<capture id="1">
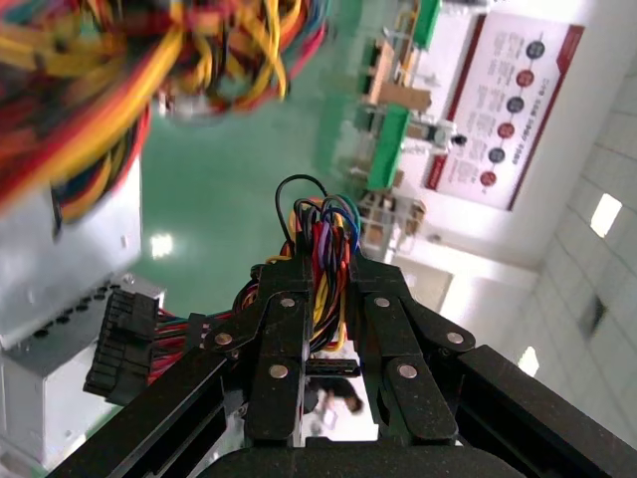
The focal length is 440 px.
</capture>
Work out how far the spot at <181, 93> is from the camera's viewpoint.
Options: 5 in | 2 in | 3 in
5 in
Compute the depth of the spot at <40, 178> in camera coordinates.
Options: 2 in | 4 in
4 in
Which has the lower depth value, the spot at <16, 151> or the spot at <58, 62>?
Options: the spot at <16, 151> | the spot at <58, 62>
the spot at <16, 151>
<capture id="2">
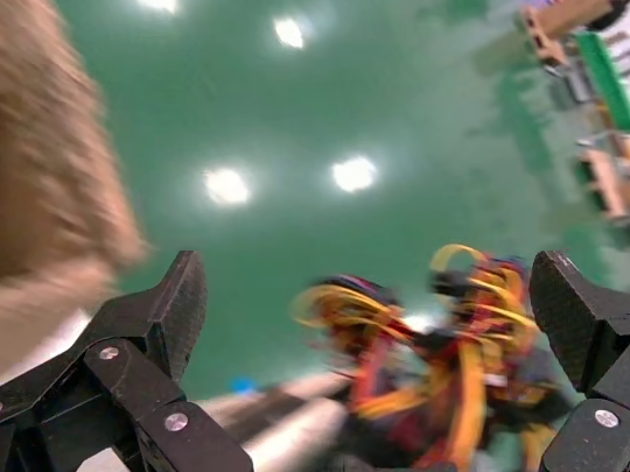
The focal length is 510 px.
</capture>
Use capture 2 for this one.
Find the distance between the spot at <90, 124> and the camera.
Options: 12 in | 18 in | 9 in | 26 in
9 in
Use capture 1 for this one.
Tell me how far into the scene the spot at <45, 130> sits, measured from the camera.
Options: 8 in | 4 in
4 in
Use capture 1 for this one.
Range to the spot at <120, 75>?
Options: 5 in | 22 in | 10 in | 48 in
5 in
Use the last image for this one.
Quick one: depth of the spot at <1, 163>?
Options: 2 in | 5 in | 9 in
9 in
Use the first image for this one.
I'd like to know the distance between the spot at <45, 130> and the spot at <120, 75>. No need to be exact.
1 in
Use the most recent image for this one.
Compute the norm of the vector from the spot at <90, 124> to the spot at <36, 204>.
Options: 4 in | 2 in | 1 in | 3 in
2 in
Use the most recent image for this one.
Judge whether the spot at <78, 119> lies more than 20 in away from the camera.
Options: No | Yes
No
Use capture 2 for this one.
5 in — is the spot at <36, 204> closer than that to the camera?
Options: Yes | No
No
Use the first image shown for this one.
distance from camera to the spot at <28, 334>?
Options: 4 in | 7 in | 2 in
7 in
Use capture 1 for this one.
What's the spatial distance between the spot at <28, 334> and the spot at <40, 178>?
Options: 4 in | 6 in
4 in
